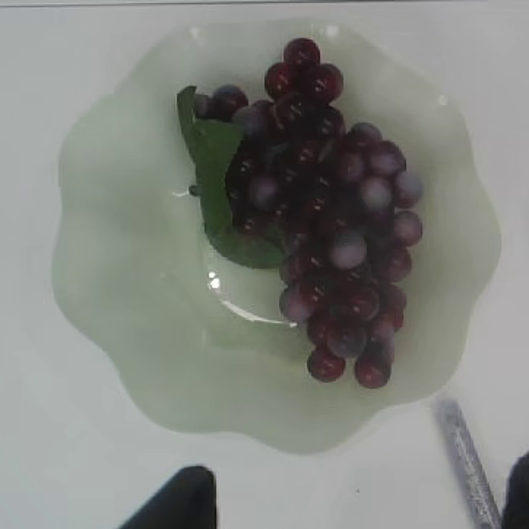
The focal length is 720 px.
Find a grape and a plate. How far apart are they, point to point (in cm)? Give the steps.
Grape: pixel (323, 364), depth ≈ 33.9 cm
Plate: pixel (203, 349), depth ≈ 38.5 cm
Offset in the image plane ≈ 6.6 cm
Depth offset = 38.5 - 33.9 = 4.6 cm
Total distance = sqrt(offset in the image plane^2 + depth offset^2) = sqrt(6.6^2 + 4.6^2) = 8.0 cm
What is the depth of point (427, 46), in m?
0.426
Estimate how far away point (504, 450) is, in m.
0.411
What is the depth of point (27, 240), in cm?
39.4
